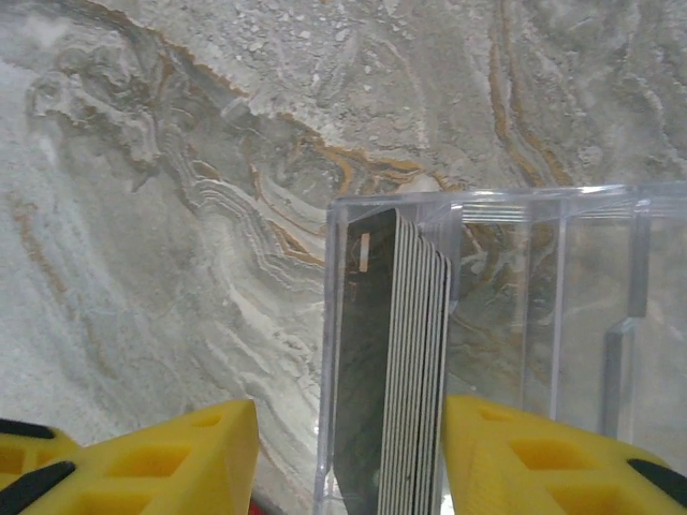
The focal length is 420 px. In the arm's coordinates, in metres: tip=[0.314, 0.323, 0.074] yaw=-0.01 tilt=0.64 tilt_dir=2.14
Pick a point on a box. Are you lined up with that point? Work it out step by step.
Box: at (569, 295)
Going straight down, the gripper lands at: (354, 413)
Offset right in the picture ~ 0.051 m
Offset up in the picture ~ 0.026 m
Picture right, in the arm's axes = (cos(yaw), sin(yaw)) = (cos(-0.01), sin(-0.01)) = (1.000, -0.010)
Picture up, in the arm's axes = (-sin(yaw), cos(yaw)) = (0.010, 1.000)
Move = offset right * picture right + offset up * picture up = 0.051 * (1.000, -0.010) + 0.026 * (0.010, 1.000) = (0.051, 0.025) m
Target = tip + move = (0.314, 0.323) + (0.051, 0.025) = (0.365, 0.348) m
Distance to move = sqrt(0.051**2 + 0.025**2) = 0.057 m
Lined up (within 0.02 m)? 0.057 >= 0.02, so no
